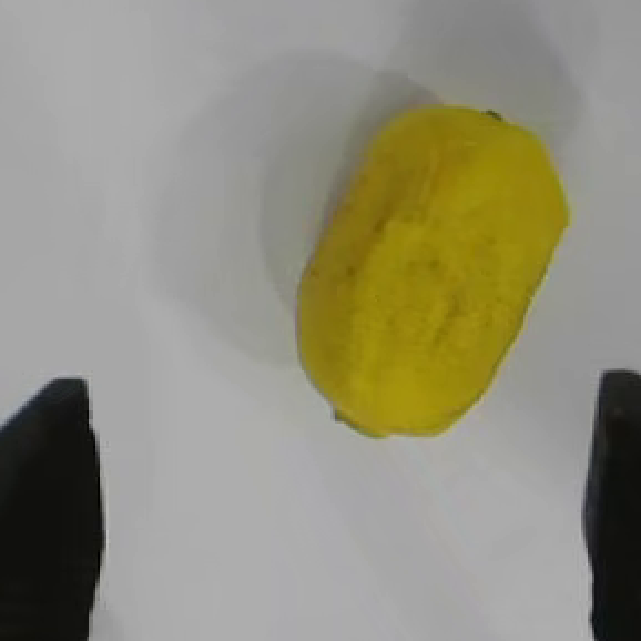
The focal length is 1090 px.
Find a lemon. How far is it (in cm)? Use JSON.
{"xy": [431, 271], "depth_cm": 21.3}
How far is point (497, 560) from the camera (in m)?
0.263
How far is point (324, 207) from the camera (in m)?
0.251
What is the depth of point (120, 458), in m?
0.257
